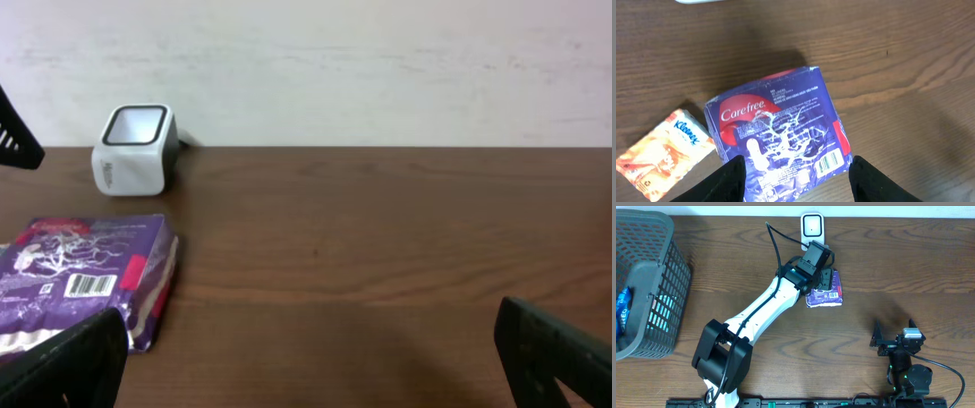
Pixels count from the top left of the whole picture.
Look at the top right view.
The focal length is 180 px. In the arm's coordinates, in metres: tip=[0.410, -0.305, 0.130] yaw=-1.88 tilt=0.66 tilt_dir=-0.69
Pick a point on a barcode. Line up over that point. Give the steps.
Barcode: pixel (829, 162)
Spot straight below the gripper: (773, 150)
Gap right in the picture ≈ 0.057 m
Gap up in the picture ≈ -0.014 m
Picture right, in the arm's axes = (cos(yaw), sin(yaw)) = (cos(-1.88), sin(-1.88)) = (-0.304, -0.953)
Picture up, in the arm's axes = (-sin(yaw), cos(yaw)) = (0.953, -0.304)
Move = gap right × picture right + gap up × picture up = 0.057 × (-0.304, -0.953) + (-0.014) × (0.953, -0.304) = (-0.031, -0.050) m
Target = tip + move = (0.410, -0.305) + (-0.031, -0.050) = (0.379, -0.355) m
Length of the move = √((-0.031)² + (-0.050)²) = 0.059 m
Lined up already (within 0.02 m)? 0.059 ≥ 0.02, so no
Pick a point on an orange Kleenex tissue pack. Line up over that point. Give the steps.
Orange Kleenex tissue pack: pixel (664, 154)
Spot straight below the gripper: (773, 150)
Gap right in the picture ≈ -0.097 m
Gap up in the picture ≈ -0.006 m
Picture right, in the arm's axes = (cos(yaw), sin(yaw)) = (cos(-1.88), sin(-1.88)) = (-0.304, -0.953)
Picture up, in the arm's axes = (-sin(yaw), cos(yaw)) = (0.953, -0.304)
Move = gap right × picture right + gap up × picture up = -0.097 × (-0.304, -0.953) + (-0.006) × (0.953, -0.304) = (0.024, 0.094) m
Target = tip + move = (0.410, -0.305) + (0.024, 0.094) = (0.434, -0.211) m
Length of the move = √(0.024² + 0.094²) = 0.097 m
Lined up already (within 0.02 m)? 0.097 ≥ 0.02, so no
